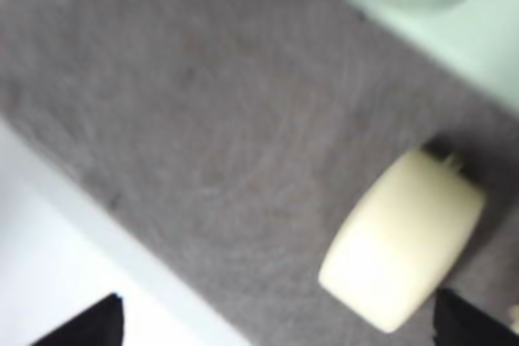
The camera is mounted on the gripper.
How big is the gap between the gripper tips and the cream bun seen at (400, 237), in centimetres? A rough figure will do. 9 cm
